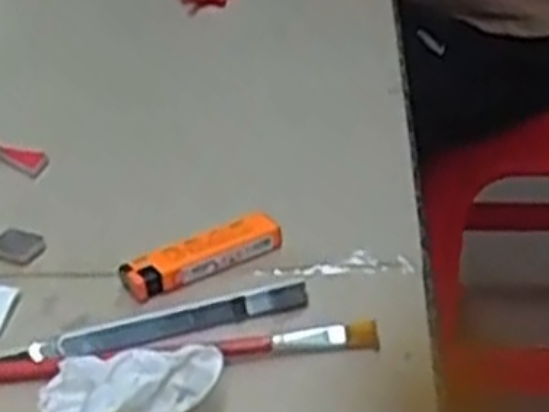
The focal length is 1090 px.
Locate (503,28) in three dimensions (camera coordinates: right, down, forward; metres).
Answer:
(0.235, -0.184, 1.115)

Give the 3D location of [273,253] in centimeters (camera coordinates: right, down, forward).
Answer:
(0.0, 2.4, 55.7)

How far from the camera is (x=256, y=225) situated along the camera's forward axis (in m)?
0.563

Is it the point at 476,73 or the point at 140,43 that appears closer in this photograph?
the point at 140,43

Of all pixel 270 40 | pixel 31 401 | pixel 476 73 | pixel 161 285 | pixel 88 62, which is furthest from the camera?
pixel 476 73

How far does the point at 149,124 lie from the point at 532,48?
488 millimetres

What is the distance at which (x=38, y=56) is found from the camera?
2.865ft

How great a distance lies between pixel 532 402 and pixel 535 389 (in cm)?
7.3

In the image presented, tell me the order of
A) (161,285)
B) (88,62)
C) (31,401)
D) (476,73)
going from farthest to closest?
(476,73) > (88,62) > (161,285) > (31,401)

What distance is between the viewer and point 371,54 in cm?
73.3

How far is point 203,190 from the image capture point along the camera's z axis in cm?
78.7

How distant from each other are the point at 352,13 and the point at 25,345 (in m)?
0.365

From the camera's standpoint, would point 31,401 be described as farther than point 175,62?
No

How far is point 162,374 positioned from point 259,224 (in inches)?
5.03

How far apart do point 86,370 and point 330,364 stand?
0.342 ft

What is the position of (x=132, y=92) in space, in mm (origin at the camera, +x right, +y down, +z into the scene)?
(-105, -85, 852)

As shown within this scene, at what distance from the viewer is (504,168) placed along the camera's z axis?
4.373 feet

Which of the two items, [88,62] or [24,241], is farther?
[88,62]

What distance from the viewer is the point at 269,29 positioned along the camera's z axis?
0.797 metres

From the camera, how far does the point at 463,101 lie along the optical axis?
3.915 ft

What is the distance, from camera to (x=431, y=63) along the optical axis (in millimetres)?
1152

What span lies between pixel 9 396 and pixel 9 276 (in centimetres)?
9.3

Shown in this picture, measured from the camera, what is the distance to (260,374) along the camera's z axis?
485 millimetres
